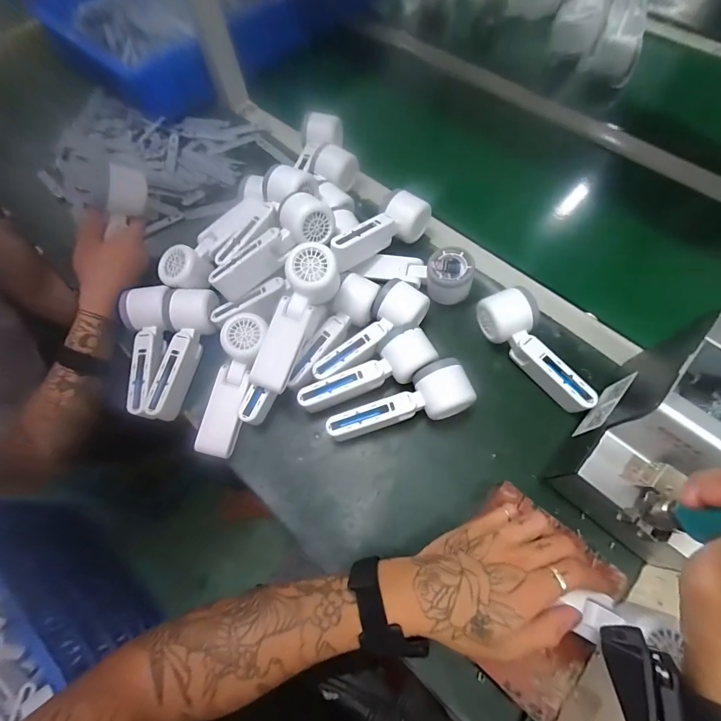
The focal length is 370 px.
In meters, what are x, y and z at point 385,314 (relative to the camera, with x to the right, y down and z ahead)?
(0.031, -0.057, 0.449)

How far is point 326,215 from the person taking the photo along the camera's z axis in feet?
1.444

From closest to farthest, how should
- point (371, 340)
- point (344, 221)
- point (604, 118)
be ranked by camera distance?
point (371, 340)
point (344, 221)
point (604, 118)

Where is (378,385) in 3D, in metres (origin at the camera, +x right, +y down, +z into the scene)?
(0.022, 0.031, 0.447)

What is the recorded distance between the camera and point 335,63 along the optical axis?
2.873 ft

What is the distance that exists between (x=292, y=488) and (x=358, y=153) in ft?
3.140

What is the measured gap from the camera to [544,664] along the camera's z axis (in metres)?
0.311

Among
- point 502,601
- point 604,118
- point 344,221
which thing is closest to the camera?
point 502,601

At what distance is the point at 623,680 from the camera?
25.8 cm

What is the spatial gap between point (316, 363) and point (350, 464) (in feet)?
0.404

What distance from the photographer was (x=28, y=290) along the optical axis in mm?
543

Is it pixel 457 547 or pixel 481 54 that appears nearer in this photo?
pixel 457 547

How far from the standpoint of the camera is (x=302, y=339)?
16.07 inches

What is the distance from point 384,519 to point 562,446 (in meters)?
0.217

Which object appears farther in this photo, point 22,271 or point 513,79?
point 513,79

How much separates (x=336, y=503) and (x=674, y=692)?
29.1 centimetres

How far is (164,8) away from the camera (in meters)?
0.668

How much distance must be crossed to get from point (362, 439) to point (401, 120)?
92.1 cm

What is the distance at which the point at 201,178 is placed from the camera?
563 mm

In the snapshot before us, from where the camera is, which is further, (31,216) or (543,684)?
(31,216)

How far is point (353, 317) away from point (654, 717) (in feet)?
1.351

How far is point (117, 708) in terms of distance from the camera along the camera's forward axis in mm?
258

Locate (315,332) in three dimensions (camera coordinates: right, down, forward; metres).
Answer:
(-0.054, -0.034, 0.437)
